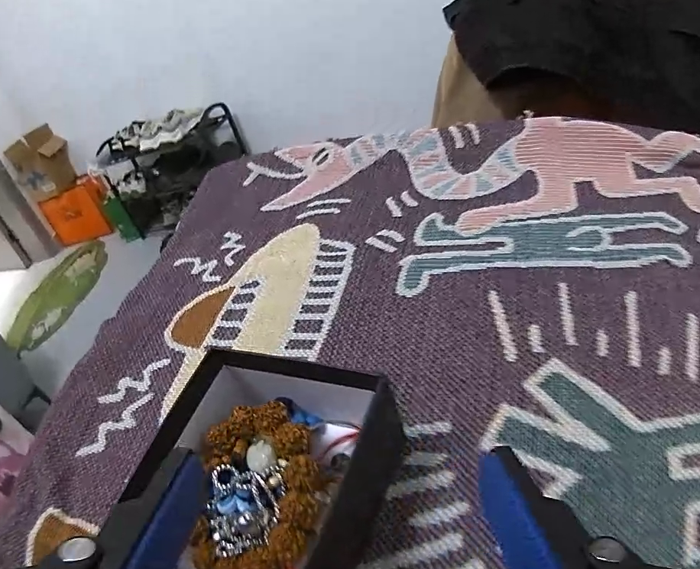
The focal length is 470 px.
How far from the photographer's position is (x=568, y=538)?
0.074m

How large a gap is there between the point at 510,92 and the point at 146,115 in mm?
1818

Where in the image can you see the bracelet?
(294,541)

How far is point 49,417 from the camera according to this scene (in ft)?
0.996

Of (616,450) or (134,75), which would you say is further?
(134,75)

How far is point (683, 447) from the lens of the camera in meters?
0.191

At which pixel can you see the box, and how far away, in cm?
(363, 496), 19.3 cm

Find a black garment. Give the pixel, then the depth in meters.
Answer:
(615,29), 0.488 meters

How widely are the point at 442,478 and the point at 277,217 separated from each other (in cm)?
30.6

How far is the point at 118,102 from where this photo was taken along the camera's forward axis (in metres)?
1.858

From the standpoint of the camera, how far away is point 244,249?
424 mm

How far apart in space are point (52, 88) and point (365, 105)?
1.535 metres

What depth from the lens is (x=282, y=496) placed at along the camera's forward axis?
0.206m

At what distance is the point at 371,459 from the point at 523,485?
11.4cm

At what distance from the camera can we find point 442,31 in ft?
4.765

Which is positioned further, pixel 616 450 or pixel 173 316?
pixel 173 316

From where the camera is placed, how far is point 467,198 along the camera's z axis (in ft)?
1.310

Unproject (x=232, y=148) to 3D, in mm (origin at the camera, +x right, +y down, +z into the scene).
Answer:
(-484, -576, 1877)

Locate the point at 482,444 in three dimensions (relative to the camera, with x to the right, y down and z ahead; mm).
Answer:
(70, 82, 230)

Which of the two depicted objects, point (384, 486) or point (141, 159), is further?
point (141, 159)
